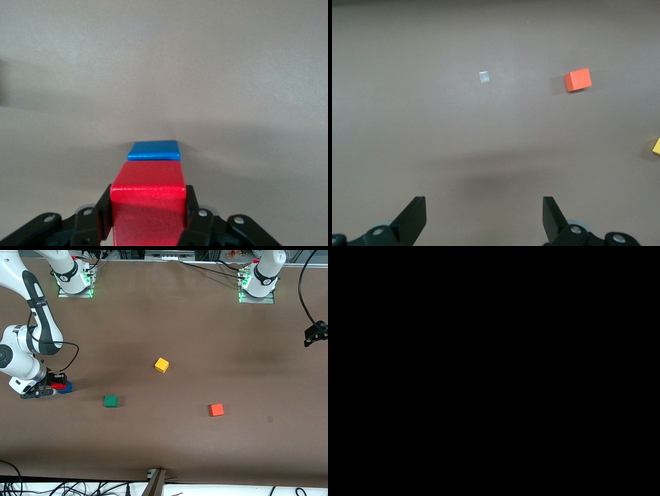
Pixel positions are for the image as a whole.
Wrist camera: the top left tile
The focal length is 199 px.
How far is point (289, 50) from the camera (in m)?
0.213
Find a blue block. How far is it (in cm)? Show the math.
Pixel: (154, 149)
Endpoints: (130, 150), (179, 150)
Size in the image = 179 − 130 = 49 px
True size ≈ 4.7 cm
Depth = focal length × true size ÷ size in the image = 199 × 4.7 ÷ 49 = 19.1 cm
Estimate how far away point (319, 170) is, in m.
0.234
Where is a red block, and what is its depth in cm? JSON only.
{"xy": [149, 197], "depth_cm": 13.4}
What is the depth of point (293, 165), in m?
0.233
